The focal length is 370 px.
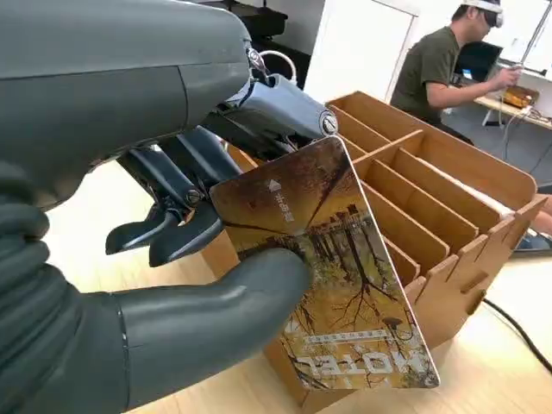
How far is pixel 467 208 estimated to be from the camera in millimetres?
231

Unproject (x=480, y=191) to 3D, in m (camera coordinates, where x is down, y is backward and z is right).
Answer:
(-0.011, -0.249, 0.145)

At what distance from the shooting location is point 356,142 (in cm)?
31.0

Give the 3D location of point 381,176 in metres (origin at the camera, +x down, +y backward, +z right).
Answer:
(-0.022, -0.262, 0.077)

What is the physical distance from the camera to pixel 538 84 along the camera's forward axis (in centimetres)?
210.7

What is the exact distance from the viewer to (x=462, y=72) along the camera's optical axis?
8.051 feet

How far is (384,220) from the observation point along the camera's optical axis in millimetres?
236

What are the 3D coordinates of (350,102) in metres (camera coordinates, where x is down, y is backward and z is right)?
(-0.100, -0.347, 0.071)

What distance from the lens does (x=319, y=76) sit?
1.889ft

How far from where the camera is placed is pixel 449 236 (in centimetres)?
22.2

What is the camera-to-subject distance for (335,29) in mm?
547

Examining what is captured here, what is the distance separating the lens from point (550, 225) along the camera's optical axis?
542 mm
